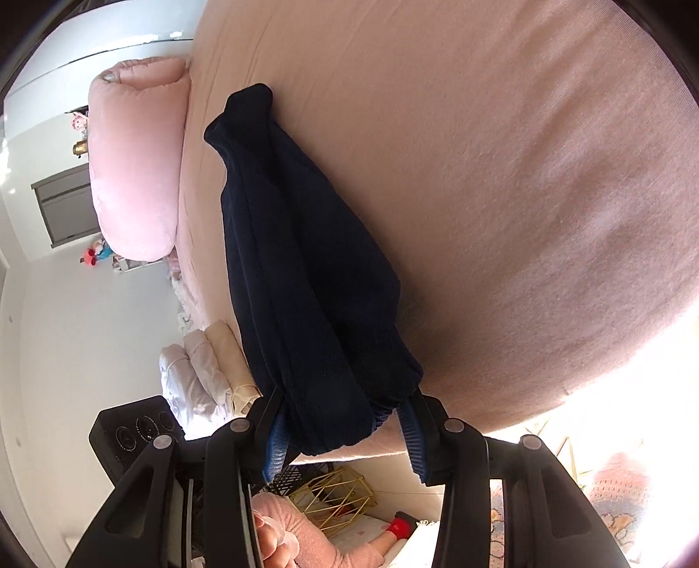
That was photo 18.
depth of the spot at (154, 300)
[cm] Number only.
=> 205
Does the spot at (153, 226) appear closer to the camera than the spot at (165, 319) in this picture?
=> Yep.
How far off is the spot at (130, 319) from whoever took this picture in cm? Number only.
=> 187
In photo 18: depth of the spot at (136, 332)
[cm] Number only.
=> 185
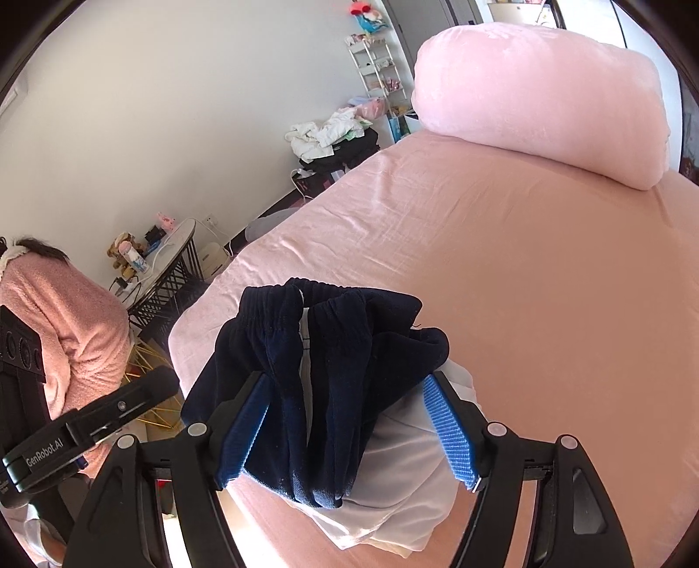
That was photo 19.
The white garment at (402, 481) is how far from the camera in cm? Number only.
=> 14
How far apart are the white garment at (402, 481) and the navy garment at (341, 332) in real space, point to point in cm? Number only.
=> 10
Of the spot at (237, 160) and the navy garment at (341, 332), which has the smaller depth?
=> navy garment at (341, 332)
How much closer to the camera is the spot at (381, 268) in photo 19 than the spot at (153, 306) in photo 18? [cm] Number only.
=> 159
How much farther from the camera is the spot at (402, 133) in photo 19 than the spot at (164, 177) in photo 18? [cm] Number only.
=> 126
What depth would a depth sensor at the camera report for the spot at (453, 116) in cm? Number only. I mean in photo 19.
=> 59
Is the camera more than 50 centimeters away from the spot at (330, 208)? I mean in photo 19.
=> Yep.
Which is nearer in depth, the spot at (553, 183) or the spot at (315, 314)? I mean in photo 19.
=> spot at (315, 314)
